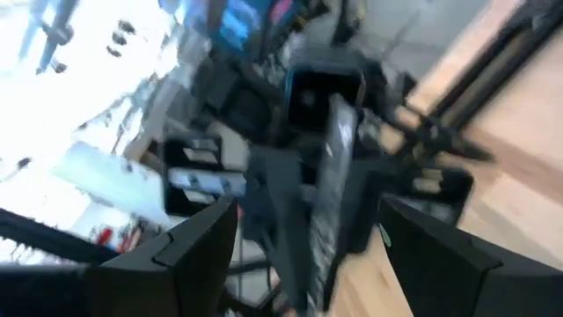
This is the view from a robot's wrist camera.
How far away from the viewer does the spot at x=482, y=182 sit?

14.9 in.

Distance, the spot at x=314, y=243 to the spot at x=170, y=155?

4.3 in.

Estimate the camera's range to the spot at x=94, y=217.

178.5 in.

